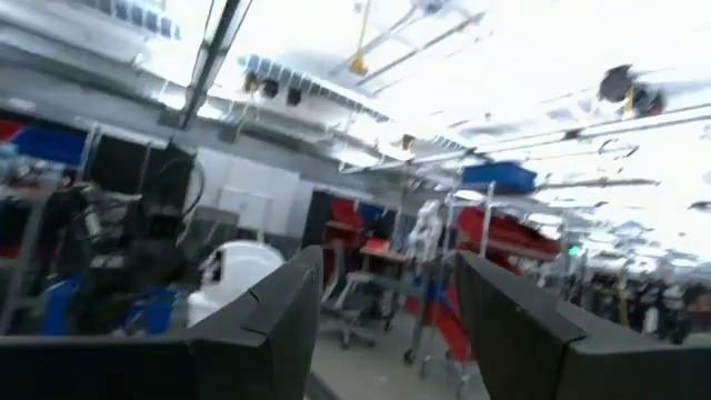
Input: From where the camera stands, is the spot at (x=47, y=82) or the spot at (x=80, y=238) closer?
Output: the spot at (x=80, y=238)
Input: From where the camera stands, is the spot at (x=530, y=367) or the spot at (x=156, y=177) closer?
Output: the spot at (x=530, y=367)
Input: From where the camera stands, is the spot at (x=396, y=169) or the spot at (x=249, y=208) closer?
Output: the spot at (x=249, y=208)
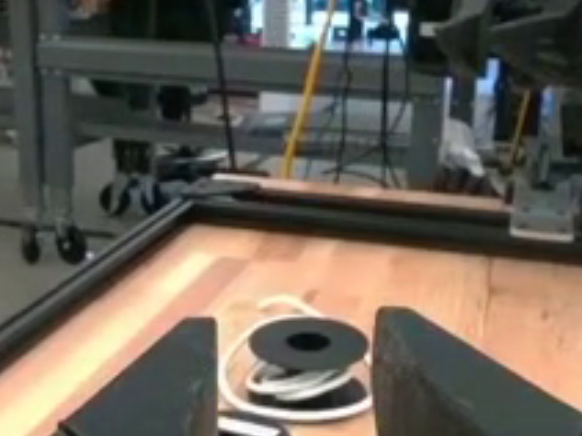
Input: From where the camera stands, is the spot at (x=108, y=6) or the spot at (x=233, y=384) closer?
Output: the spot at (x=233, y=384)
Input: From where the camera stands, is the spot at (x=450, y=282) or the spot at (x=202, y=70) closer?
Output: the spot at (x=450, y=282)
Input: From where the camera stands, is the spot at (x=370, y=315) or the spot at (x=514, y=429) closer?
Output: the spot at (x=514, y=429)
